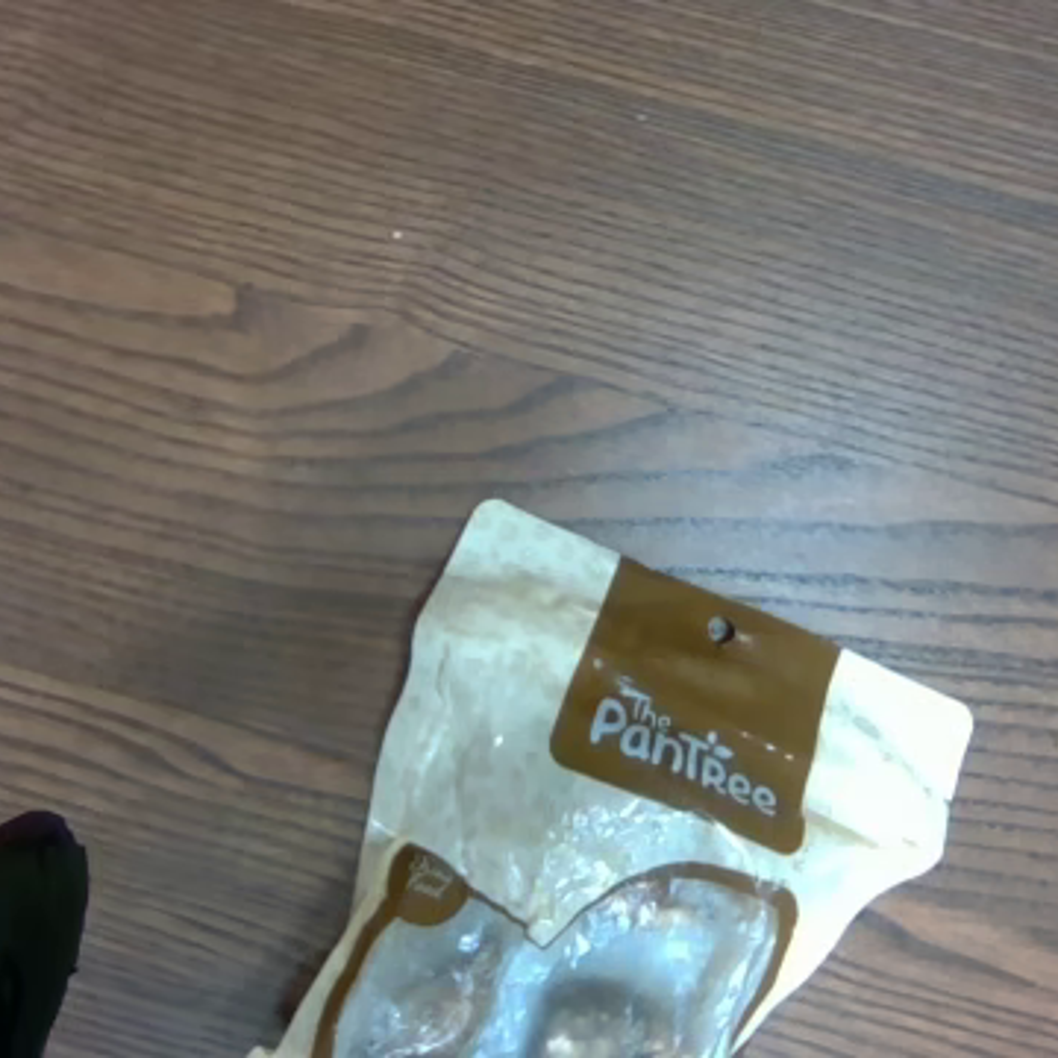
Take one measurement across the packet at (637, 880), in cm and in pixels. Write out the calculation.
True size ~ 13.8 cm
Endpoints: (373, 778), (826, 953)
Size in pixels = sqrt((826 - 373)**2 + (953 - 778)**2) = 486 px
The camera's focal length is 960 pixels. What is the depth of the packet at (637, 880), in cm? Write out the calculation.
Distance = focal length * true size / size in pixels = 960 * 13.8 / 486 = 27.3 cm
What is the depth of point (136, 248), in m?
0.28
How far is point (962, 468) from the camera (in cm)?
28.7
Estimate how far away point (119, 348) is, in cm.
28.2
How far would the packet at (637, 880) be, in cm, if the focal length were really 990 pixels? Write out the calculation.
Distance = focal length * true size / size in pixels = 990 * 13.8 / 486 = 28.1 cm
